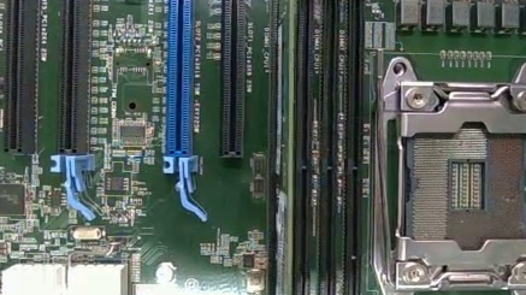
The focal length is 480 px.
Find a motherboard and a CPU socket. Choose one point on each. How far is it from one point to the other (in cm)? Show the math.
Motherboard: pixel (229, 86), depth ≈ 18.8 cm
CPU socket: pixel (467, 188), depth ≈ 19.2 cm
Offset across the image ≈ 10.5 cm
Depth offset = 19.2 - 18.8 = 0.4 cm
Total distance = √(offset across the image² + depth offset²) = √(10.5² + 0.4²) = 10.5 cm
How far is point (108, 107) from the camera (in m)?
0.19
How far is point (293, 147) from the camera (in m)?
0.19
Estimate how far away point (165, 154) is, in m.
0.18
